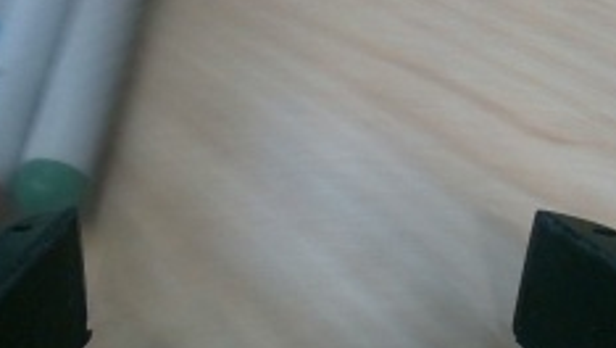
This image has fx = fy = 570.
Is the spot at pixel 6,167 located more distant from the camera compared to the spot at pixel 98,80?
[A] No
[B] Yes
A
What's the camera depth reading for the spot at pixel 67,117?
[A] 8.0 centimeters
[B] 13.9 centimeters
B
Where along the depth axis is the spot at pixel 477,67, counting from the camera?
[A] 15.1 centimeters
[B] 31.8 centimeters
A
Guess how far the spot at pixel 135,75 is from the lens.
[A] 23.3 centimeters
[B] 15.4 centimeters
B
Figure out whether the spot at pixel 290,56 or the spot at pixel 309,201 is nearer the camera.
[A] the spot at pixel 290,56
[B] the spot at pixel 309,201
B
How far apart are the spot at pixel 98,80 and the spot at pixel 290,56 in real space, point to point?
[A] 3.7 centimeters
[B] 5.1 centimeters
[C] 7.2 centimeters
B
